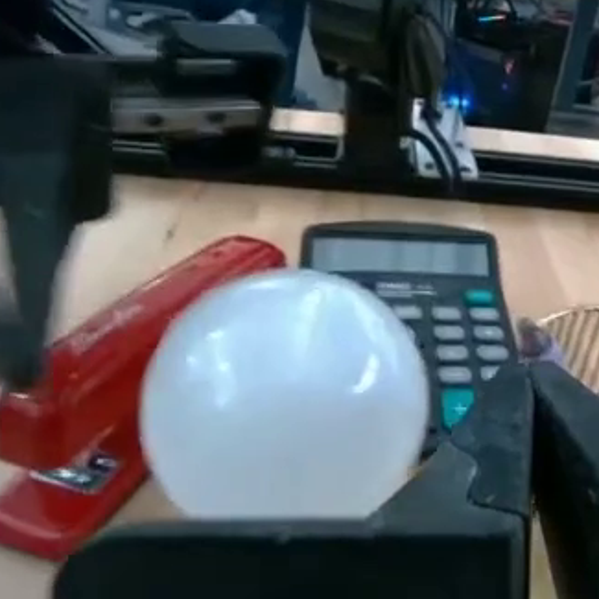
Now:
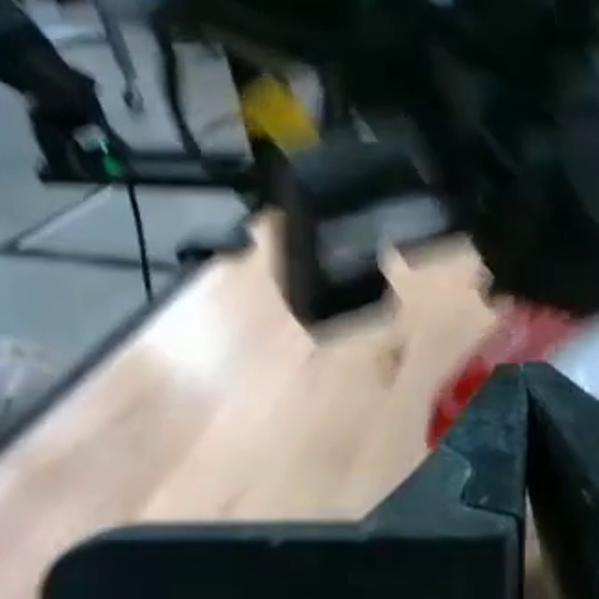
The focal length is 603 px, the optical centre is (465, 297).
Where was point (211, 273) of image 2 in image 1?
out of view
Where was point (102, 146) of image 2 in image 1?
out of view
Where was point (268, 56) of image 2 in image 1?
moved
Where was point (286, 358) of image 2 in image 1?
out of view
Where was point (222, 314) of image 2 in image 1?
out of view
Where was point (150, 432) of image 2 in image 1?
out of view
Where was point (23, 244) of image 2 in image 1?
out of view
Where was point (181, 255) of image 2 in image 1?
out of view
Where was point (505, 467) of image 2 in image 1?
on the gripper
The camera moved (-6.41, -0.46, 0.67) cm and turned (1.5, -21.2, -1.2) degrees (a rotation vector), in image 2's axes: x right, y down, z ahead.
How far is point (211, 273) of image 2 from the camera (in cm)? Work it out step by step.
Match in image 1: out of view, so can't triangulate
Depth ≈ 44.5 cm
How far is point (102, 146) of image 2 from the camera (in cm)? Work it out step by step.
Match in image 1: out of view, so can't triangulate
Depth ≈ 59.0 cm
